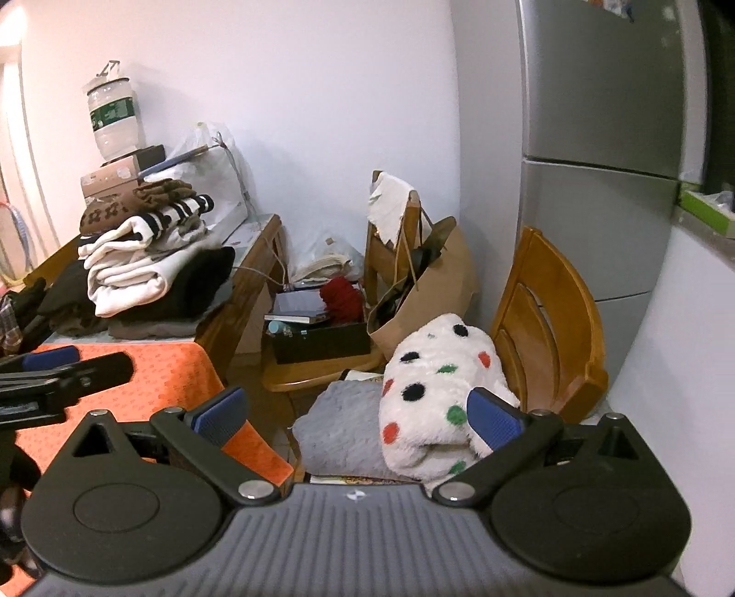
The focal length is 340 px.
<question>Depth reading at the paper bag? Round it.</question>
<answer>about 82 centimeters</answer>
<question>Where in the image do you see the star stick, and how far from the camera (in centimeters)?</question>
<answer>no star stick in view</answer>
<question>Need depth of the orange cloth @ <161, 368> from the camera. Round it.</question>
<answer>about 54 centimeters</answer>
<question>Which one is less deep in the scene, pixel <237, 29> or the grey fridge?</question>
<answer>the grey fridge</answer>
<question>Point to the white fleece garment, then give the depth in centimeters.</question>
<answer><437, 381>, 58 centimeters</answer>
